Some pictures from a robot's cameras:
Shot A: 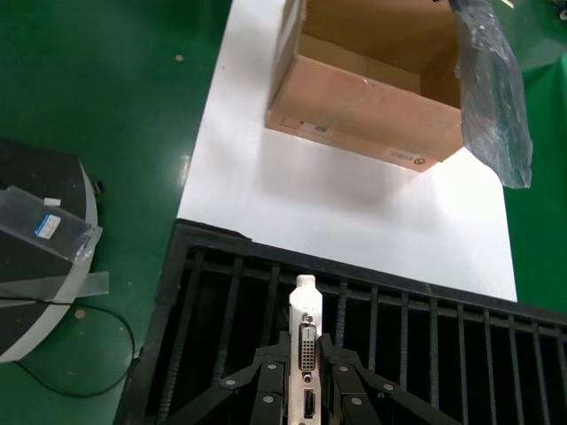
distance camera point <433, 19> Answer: Close to 59.7 cm.
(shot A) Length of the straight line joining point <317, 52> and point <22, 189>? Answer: I'd say 76.1 cm.
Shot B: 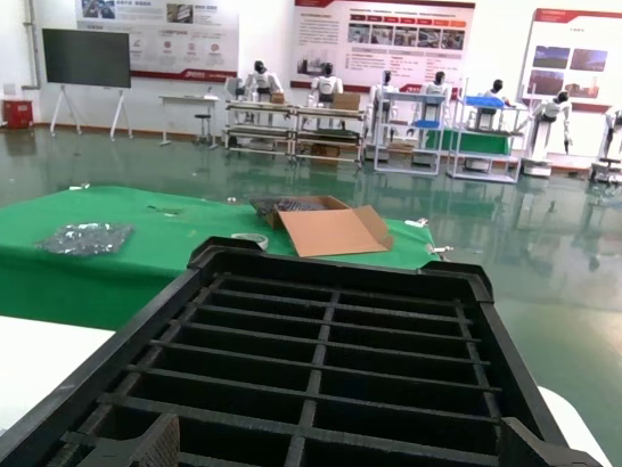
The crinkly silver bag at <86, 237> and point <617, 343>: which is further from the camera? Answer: The more distant is point <617, 343>.
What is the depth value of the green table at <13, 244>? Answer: It's roughly 86.7 cm from the lens.
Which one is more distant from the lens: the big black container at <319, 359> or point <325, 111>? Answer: My answer is point <325, 111>.
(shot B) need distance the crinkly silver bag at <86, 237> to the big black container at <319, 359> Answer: Around 68.4 cm.
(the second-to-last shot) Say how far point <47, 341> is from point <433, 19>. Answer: My estimate is 120.6 cm.
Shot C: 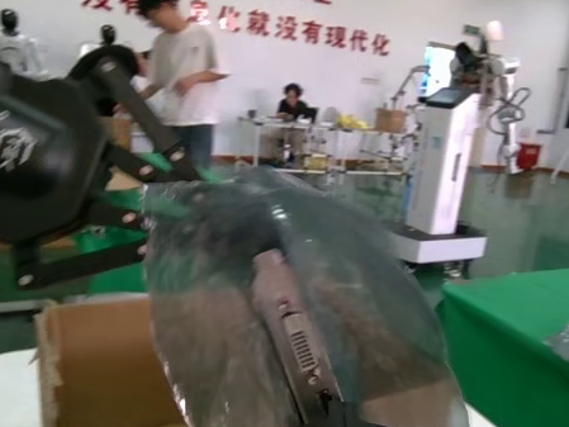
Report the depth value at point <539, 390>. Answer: Roughly 85.4 cm from the viewpoint.
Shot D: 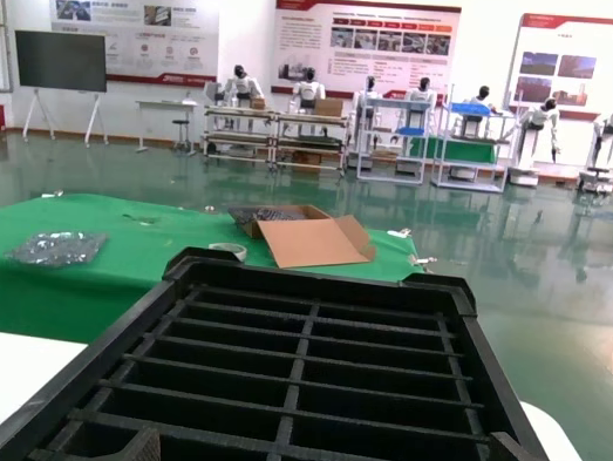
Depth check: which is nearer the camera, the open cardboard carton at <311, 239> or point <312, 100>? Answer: Looks like the open cardboard carton at <311, 239>.
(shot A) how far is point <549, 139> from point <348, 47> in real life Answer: 64.9 cm or so.
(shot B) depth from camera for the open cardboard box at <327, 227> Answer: 104.6 cm.
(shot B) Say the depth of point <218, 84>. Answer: I'd estimate 639.0 cm.
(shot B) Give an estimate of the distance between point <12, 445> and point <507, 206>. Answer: approx 501.2 cm
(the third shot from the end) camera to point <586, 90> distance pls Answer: That's 591.6 cm.
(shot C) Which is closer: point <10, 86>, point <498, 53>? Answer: The nearer one is point <10, 86>.
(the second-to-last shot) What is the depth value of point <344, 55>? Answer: Estimated at 635.0 cm.
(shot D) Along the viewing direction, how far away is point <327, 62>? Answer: Its depth is about 628.4 cm.
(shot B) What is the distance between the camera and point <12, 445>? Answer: Around 24.4 cm.
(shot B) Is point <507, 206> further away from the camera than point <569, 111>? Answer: no
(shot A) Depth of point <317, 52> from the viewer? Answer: Estimated at 65.7 cm.
